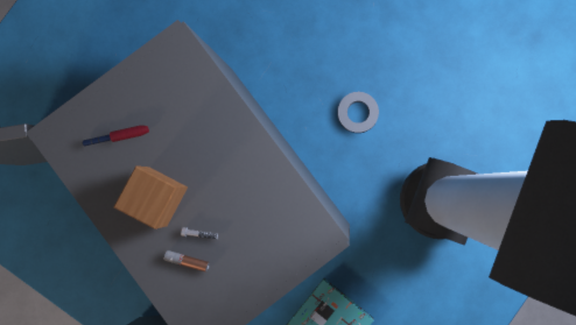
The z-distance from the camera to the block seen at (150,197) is sixty-four centimetres.
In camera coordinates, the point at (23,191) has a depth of ninety-eight centimetres.
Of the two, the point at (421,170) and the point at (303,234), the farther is the point at (421,170).
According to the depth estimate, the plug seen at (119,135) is sixty-eight centimetres from the camera.
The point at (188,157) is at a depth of sixty-eight centimetres.
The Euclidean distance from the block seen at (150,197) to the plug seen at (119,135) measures eight centimetres.
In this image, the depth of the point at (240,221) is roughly sixty-seven centimetres.
